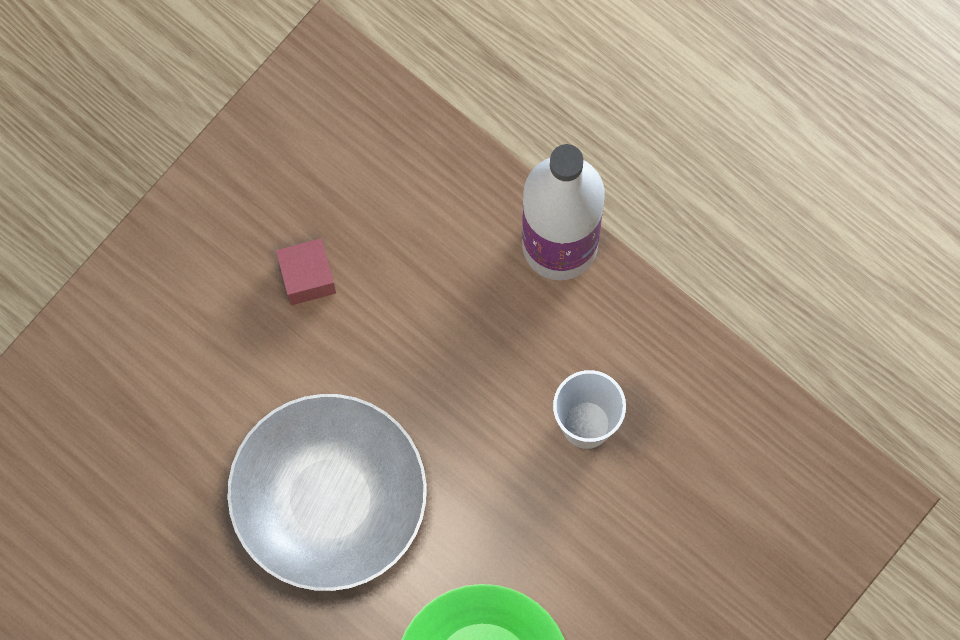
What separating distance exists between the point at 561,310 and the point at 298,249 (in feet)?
0.880

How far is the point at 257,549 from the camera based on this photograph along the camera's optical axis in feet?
8.620

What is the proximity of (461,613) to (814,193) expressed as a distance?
1.051 m

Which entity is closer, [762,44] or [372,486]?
[372,486]

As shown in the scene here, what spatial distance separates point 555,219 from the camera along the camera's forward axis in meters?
2.522

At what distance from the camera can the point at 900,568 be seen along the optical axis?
3373 millimetres

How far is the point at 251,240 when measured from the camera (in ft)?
8.960

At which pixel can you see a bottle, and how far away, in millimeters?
[562,214], 2514 millimeters

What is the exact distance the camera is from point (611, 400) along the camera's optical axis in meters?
2.639

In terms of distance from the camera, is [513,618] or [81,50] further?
[81,50]

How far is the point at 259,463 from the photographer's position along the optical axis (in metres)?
2.660

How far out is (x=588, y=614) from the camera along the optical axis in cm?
264.6

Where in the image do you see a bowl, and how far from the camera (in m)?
[327,492], 2.670 m

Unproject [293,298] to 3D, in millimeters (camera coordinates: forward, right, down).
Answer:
(2691, -184, -21)

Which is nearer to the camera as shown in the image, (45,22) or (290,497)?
(290,497)

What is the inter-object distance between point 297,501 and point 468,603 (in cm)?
19.6

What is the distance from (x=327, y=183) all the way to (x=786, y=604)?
619 millimetres

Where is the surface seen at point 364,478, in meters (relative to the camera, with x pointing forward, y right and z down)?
(2.673, -0.113, 0.155)

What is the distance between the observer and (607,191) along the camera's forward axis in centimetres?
348.2
